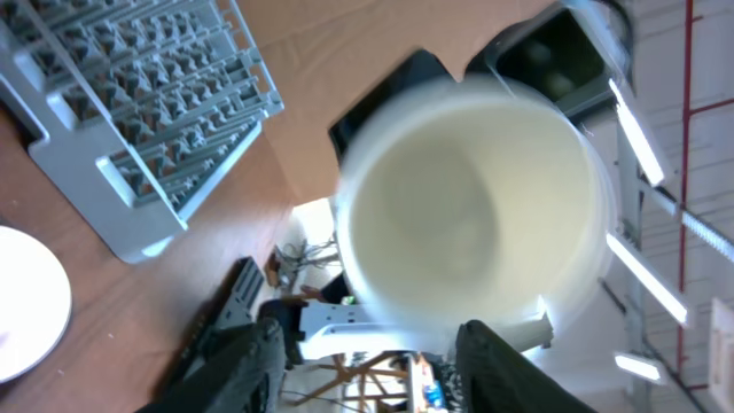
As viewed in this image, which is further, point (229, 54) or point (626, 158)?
point (626, 158)

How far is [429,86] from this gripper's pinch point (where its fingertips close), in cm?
12.2

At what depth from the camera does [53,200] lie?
394mm

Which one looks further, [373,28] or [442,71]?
[373,28]

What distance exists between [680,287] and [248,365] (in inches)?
185.56

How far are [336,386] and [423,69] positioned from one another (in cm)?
226.2

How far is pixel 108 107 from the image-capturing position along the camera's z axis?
48.0 cm

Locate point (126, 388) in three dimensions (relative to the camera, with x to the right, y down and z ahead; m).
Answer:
(-0.271, 0.202, 0.411)

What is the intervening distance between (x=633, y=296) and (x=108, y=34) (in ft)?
14.12

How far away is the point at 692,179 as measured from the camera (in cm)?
312.9

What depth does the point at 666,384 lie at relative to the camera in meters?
3.81

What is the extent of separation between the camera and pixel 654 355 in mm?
3790

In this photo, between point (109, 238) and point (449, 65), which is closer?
point (109, 238)

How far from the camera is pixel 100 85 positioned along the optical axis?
1.555 feet

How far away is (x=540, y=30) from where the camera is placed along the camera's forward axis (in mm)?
164

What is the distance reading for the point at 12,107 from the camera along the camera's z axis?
36.7cm

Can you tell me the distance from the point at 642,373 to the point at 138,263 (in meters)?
4.55

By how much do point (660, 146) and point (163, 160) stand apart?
367.5cm

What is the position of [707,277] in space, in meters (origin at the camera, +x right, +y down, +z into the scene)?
(3.197, 0.664, 3.498)

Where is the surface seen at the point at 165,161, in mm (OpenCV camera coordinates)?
(-303, -68, 550)

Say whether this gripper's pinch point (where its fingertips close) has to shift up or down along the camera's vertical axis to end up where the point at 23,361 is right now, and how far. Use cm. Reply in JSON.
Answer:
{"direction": "down", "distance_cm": 9.1}

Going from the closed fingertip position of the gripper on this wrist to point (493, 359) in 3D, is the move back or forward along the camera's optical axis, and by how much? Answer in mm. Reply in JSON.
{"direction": "back", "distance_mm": 20}

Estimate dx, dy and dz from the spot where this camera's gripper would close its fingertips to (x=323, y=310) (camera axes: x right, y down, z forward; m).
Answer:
(-0.060, 0.103, 0.398)

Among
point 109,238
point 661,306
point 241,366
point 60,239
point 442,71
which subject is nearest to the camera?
point 241,366

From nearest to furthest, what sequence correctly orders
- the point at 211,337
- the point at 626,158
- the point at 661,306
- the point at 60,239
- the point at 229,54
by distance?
the point at 60,239
the point at 211,337
the point at 229,54
the point at 626,158
the point at 661,306

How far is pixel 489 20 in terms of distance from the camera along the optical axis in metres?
0.80

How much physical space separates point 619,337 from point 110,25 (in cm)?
463.3
